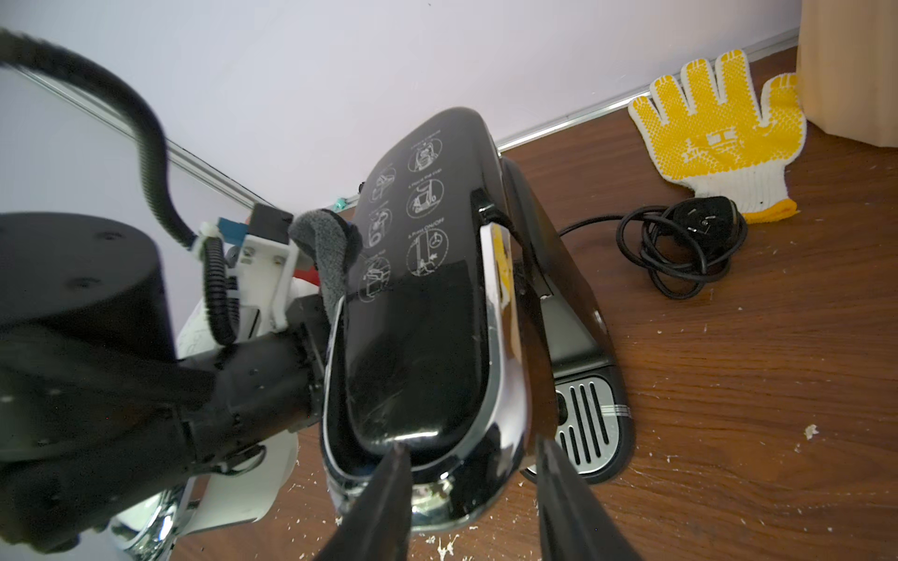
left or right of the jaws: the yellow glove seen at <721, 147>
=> Right
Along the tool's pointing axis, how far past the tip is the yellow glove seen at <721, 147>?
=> Approx. 0.286 m
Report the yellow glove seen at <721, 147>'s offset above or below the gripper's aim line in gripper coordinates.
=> Up 0.060 m
